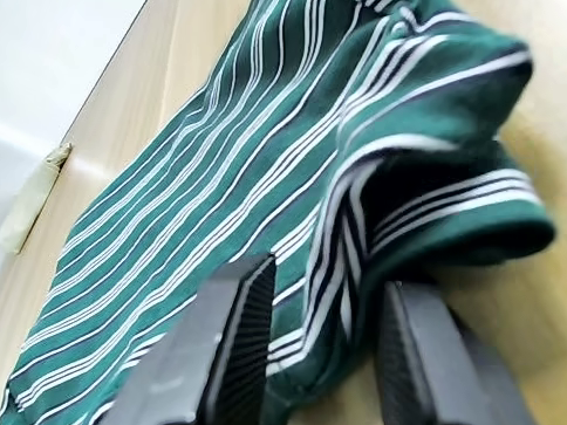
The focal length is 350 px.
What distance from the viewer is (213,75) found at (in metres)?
0.27

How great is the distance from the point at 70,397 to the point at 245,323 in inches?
8.96

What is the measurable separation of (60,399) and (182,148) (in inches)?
7.33

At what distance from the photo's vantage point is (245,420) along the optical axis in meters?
0.07

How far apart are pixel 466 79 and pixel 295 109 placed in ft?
0.30

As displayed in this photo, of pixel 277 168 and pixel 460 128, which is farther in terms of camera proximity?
pixel 277 168

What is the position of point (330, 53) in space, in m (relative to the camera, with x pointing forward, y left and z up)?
(0.152, -0.020, 0.068)

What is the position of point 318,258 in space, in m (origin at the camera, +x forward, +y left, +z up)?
(0.079, -0.008, -0.010)

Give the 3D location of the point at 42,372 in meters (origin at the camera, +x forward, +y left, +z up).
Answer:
(0.261, 0.166, -0.112)

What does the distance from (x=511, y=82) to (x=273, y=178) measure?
0.317 feet

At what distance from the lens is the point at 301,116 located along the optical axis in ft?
0.50

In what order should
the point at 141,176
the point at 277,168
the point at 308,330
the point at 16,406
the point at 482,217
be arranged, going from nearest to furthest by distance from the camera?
the point at 482,217 → the point at 308,330 → the point at 277,168 → the point at 16,406 → the point at 141,176

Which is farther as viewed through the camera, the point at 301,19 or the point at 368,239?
the point at 301,19

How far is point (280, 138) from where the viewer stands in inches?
6.26

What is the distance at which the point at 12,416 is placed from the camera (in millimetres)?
245

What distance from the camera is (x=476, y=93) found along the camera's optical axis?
70mm

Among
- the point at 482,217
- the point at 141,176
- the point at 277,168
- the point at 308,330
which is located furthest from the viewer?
the point at 141,176

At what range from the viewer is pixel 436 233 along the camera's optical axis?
0.227ft

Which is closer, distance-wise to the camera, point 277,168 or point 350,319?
point 350,319

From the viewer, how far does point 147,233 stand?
0.26 m

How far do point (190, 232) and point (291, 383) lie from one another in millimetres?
134

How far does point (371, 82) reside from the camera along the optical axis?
3.58 inches

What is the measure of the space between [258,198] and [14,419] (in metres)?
0.24
